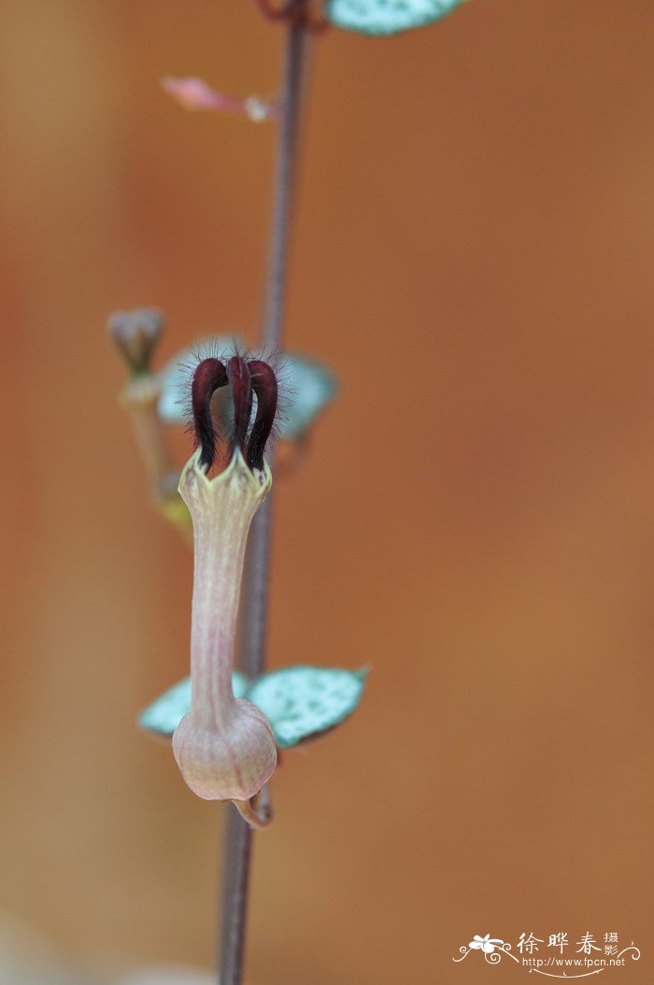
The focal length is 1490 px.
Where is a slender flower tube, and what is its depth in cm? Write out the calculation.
Pixel: (220, 557)
Edge pixels: (220, 797), (235, 356)
Apparent size = √((235 − 220)² + (797 − 356)²) = 441 px
True size ≈ 2.0 cm
Depth = focal length × true size ÷ apparent size = 1490 × 2.0 ÷ 441 = 6.8 cm
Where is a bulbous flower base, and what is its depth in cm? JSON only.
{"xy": [225, 752], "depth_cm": 6.7}
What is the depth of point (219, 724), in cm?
6.7
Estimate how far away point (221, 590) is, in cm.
6.9
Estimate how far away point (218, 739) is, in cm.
6.7
